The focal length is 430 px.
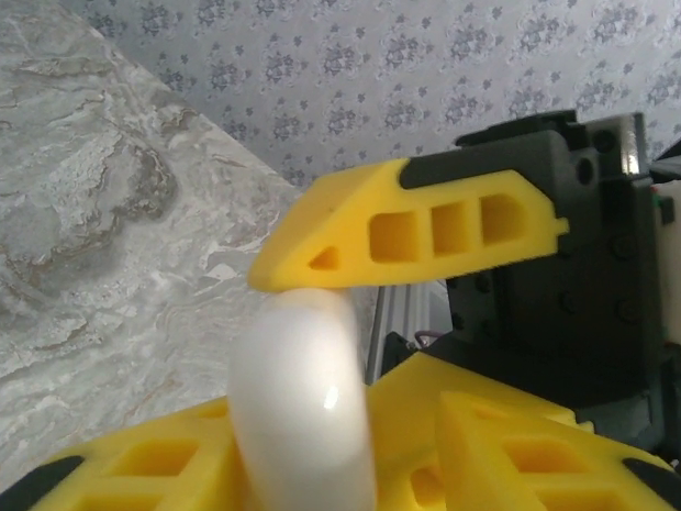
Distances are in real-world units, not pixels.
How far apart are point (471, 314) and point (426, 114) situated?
0.562 m

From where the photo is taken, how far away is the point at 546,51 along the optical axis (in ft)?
1.832

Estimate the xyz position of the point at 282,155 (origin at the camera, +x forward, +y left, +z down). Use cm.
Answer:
(70.3, 9.4, -16.3)

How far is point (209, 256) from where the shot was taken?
1.507 feet

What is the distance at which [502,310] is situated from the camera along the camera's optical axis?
11.9 centimetres

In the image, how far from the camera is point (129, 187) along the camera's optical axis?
44.1cm

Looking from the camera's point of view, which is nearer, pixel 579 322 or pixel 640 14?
pixel 579 322

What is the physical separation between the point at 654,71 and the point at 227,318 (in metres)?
0.602

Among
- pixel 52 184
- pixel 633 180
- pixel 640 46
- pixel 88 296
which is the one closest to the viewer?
pixel 633 180

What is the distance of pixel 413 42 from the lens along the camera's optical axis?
1.895ft

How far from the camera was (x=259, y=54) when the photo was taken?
0.618m

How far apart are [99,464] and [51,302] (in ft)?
1.047

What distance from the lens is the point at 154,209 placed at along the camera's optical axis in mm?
446

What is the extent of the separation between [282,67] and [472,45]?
0.266 m

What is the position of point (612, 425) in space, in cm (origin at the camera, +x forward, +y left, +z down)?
(8.9, -5.7, 3.5)

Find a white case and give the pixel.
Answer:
(301,407)

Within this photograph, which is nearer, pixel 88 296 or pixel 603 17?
pixel 88 296

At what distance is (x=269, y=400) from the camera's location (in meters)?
0.062
